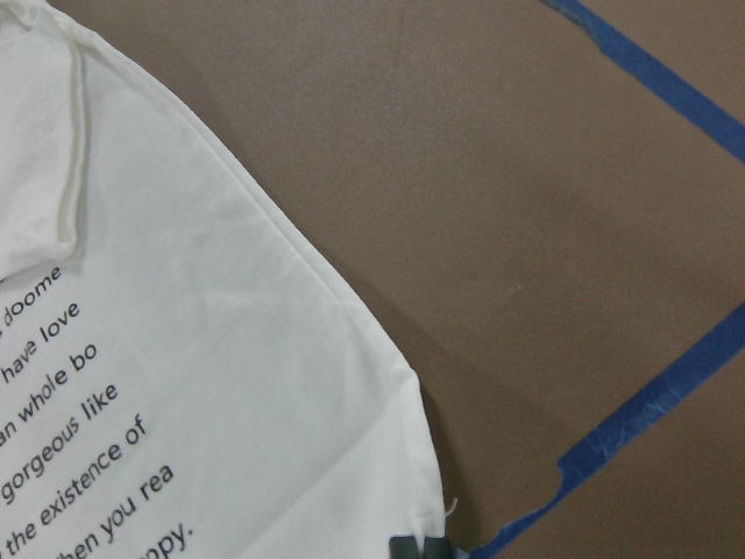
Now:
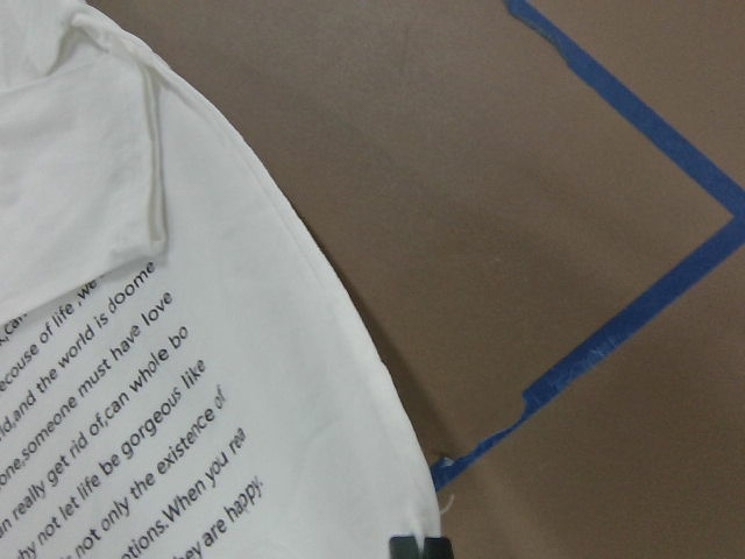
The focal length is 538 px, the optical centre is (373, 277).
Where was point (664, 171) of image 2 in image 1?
[729, 175]
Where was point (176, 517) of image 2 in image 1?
out of view
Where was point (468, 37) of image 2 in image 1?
[476, 21]
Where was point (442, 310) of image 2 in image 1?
[451, 352]
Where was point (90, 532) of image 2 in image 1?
out of view
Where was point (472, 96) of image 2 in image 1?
[482, 89]
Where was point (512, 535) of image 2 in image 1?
out of view
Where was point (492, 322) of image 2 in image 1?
[516, 367]
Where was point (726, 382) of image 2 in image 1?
out of view
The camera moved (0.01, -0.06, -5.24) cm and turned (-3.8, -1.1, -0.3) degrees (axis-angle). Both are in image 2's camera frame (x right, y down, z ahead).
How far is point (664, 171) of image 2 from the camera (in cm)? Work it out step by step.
In image 1: (729, 175)
Lens distortion: small
Corrected for the turn = (729, 175) rotated by (3.8, 1.1, 0.3) degrees = (750, 138)
Shift in x = 750 - 664 = 86 px
Pixels from centre = 750 - 373 = 377 px
Depth = (focal length * move right - pixels from centre * move ahead) / shift = (538 * 0.01 - 377 * (-5.24)) / 86 = (5.38 - (-1975.48)) / 86 = 1980.86 / 86 = 23.0 cm
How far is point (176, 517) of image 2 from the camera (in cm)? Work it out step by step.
In image 1: out of view, so can't triangulate
Estimated depth: about 24.8 cm
